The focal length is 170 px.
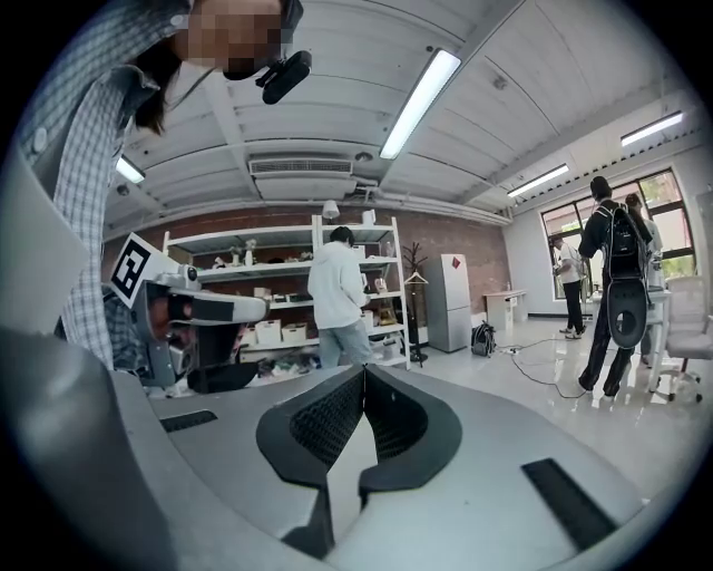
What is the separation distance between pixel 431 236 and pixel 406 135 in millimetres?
2070

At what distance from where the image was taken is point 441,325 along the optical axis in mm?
2449

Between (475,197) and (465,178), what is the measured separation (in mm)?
495

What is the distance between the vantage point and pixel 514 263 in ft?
11.769

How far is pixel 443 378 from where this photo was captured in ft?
5.444

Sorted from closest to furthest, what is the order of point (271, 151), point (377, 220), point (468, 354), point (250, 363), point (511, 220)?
point (250, 363)
point (271, 151)
point (468, 354)
point (377, 220)
point (511, 220)

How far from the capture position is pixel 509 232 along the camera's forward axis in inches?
141.77

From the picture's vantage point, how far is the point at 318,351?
2251 mm

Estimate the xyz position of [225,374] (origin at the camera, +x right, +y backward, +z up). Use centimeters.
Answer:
(-122.4, -118.5, -77.8)

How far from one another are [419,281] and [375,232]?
3.161 ft

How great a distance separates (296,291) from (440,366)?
218.9 centimetres

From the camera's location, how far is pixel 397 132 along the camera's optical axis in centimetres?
122.6

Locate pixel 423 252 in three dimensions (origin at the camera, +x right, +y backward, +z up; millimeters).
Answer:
(1131, -2981, 637)

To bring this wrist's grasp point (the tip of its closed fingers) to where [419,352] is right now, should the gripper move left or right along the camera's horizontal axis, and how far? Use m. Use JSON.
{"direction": "right", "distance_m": 0.744}

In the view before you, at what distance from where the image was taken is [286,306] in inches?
67.20

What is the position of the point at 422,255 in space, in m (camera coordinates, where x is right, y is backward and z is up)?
(1.102, -2.969, 0.572)

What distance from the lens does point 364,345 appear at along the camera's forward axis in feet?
4.307

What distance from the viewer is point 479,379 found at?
4.800 feet

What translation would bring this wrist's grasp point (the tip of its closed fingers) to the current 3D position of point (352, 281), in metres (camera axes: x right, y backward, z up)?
(-0.062, -1.116, 0.094)

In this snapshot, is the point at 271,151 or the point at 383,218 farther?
the point at 383,218

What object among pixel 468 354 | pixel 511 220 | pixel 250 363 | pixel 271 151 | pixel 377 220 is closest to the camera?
pixel 250 363

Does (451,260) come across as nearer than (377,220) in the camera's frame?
Yes

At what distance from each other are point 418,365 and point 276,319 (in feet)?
6.716

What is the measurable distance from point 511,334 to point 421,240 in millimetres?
2460

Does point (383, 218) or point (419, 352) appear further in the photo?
point (383, 218)

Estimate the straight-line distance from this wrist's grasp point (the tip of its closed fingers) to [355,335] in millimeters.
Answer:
1221

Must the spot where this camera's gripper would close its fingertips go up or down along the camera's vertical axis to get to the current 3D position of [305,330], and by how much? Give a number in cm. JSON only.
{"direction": "down", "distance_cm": 41.8}
